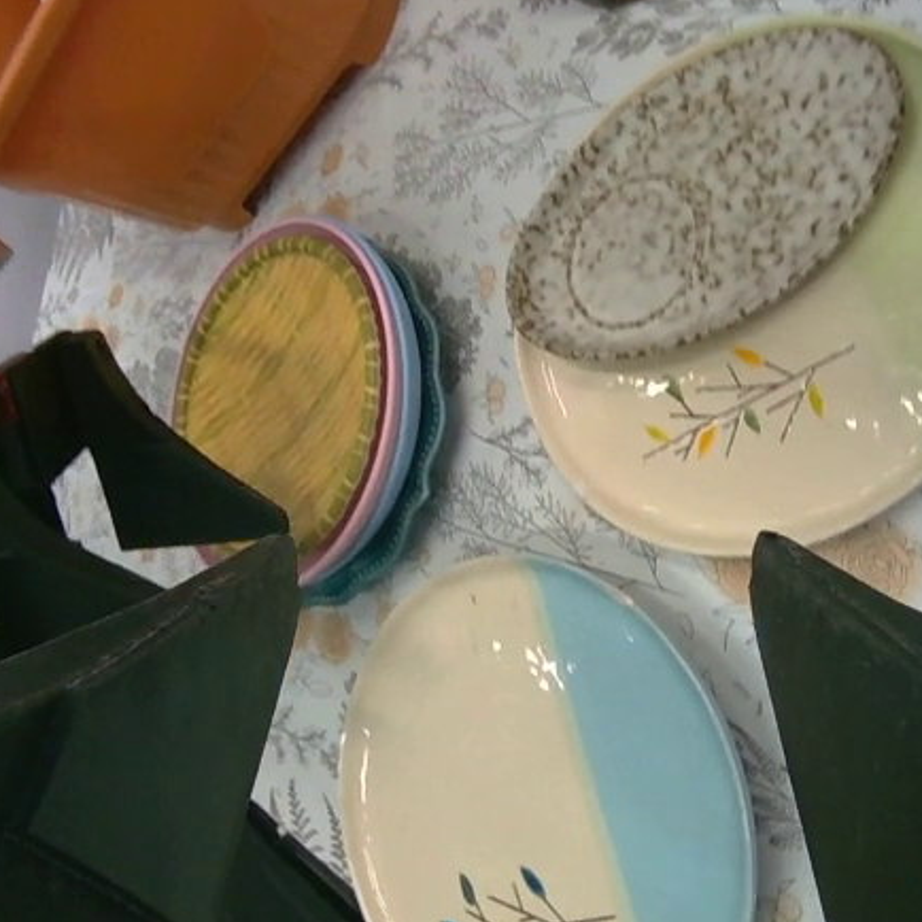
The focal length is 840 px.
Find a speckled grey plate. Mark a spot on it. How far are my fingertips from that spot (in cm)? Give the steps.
Where the fingertips would meet: at (524, 552), depth ≈ 14.9 cm
Speckled grey plate: at (736, 171), depth ≈ 32.6 cm
Forward = object depth - fingertip depth = 32.6 - 14.9 = 17.7 cm
Right of the fingertips ≈ 8.1 cm
Down from the fingertips ≈ -12.6 cm
Distance = √(forward² + right² + down²) = √(17.7² + 8.1² + (-12.6)²) = 23.2 cm
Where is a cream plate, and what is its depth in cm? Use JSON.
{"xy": [797, 423], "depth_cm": 30.6}
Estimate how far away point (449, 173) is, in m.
0.45
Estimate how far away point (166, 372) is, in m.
0.61
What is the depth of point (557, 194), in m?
0.37
